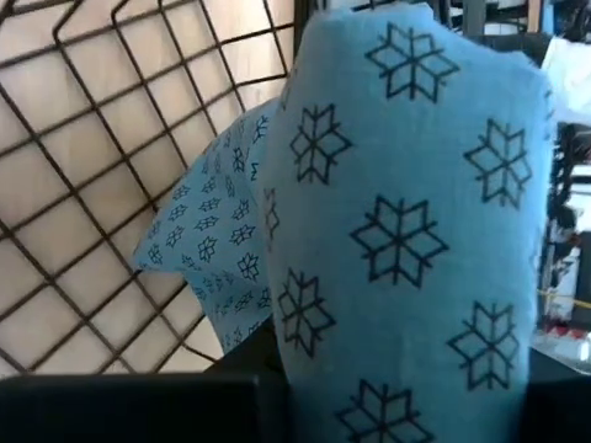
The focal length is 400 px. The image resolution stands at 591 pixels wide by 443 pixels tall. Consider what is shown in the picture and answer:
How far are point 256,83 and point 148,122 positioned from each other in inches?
3.24

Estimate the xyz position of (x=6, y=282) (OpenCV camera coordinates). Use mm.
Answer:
(-112, 24, 162)

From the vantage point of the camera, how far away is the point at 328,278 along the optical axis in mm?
53

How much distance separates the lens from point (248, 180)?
12.8 cm

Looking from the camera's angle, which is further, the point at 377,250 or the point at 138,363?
the point at 138,363

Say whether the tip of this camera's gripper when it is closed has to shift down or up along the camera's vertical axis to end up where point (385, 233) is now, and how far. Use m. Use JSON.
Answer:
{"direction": "up", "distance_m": 0.018}

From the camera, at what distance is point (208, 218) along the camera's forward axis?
139 mm

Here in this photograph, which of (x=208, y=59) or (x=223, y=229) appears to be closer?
(x=223, y=229)

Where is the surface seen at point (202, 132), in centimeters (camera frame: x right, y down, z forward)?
(-5.4, -5.2, 23.7)

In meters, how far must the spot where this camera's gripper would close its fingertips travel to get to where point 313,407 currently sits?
0.059

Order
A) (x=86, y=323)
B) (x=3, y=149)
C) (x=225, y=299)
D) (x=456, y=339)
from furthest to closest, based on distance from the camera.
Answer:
(x=86, y=323) > (x=3, y=149) > (x=225, y=299) > (x=456, y=339)

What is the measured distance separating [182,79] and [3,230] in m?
0.116

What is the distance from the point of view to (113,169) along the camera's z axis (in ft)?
0.639

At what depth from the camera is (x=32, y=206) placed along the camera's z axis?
168 mm

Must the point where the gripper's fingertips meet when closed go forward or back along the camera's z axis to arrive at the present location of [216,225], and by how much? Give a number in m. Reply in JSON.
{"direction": "forward", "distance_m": 0.028}

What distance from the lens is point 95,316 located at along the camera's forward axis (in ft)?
0.627

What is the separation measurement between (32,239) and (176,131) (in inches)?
3.50

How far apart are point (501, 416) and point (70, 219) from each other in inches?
7.18

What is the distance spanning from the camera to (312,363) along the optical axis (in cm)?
5.3

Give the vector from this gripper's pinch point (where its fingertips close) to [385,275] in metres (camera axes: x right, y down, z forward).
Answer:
(-0.007, -0.013, -0.058)

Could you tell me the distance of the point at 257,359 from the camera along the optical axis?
62 mm

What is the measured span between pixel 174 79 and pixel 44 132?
74 mm

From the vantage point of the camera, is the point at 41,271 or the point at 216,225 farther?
the point at 41,271

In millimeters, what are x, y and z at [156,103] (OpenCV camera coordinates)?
(-71, -61, 212)

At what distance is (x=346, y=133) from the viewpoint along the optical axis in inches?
2.13

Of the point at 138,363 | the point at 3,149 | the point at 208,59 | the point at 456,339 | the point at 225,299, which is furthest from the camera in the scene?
the point at 208,59

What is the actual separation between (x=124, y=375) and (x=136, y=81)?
0.640 feet
